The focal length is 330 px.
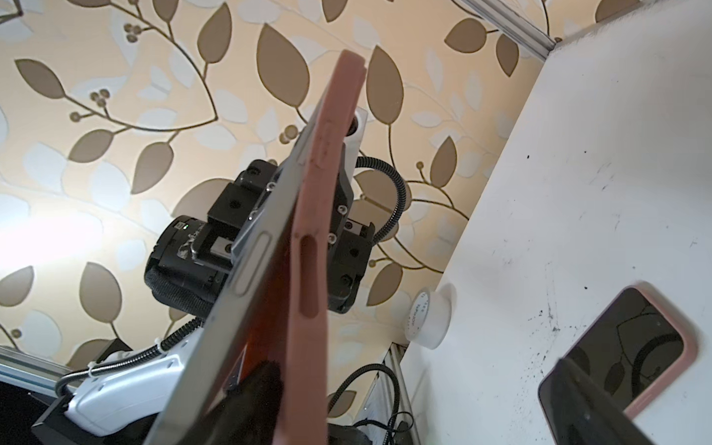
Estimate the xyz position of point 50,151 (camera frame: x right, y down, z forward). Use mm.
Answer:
(-542, -127, 707)

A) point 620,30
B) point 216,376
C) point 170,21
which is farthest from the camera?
point 170,21

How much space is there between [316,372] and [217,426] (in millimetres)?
21

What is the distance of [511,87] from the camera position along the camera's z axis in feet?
2.32

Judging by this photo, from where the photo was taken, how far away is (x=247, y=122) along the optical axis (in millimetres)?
706

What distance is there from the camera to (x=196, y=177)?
0.72 metres

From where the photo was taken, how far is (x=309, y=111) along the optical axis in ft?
2.31

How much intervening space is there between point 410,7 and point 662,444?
0.75 meters

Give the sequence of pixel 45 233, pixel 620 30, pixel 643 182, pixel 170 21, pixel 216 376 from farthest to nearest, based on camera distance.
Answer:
1. pixel 45 233
2. pixel 170 21
3. pixel 620 30
4. pixel 643 182
5. pixel 216 376

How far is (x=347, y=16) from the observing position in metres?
0.67

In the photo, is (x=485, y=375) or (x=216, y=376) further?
(x=485, y=375)

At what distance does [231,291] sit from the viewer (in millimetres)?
94

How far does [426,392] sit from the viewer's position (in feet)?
1.88

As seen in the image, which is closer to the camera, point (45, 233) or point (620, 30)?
point (620, 30)

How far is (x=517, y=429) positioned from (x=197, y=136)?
700 millimetres

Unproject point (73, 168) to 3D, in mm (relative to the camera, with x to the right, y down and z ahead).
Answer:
(-509, -100, 713)

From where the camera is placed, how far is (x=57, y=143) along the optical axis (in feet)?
2.31

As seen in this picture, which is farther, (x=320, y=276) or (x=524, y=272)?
(x=524, y=272)

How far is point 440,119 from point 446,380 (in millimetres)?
487

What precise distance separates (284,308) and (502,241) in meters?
0.50

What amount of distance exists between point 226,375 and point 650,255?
0.36 meters

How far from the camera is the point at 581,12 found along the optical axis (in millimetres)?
529

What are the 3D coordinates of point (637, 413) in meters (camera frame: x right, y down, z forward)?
(0.223, 0.143, 0.244)
